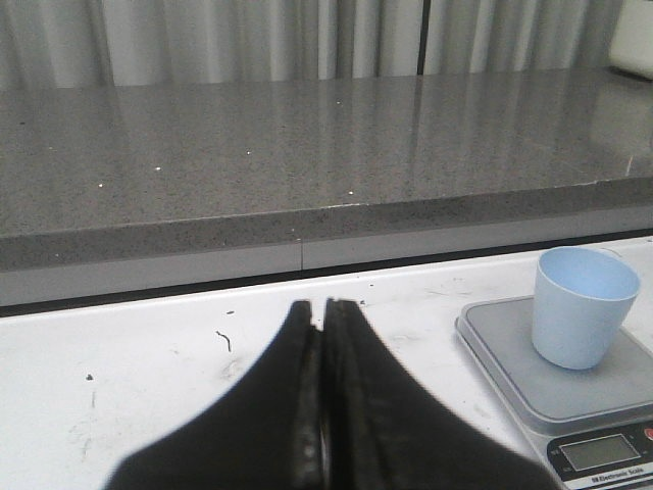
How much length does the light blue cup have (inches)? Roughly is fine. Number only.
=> 4
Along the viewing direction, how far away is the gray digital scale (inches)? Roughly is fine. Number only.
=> 15
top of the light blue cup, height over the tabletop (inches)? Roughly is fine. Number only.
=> 5
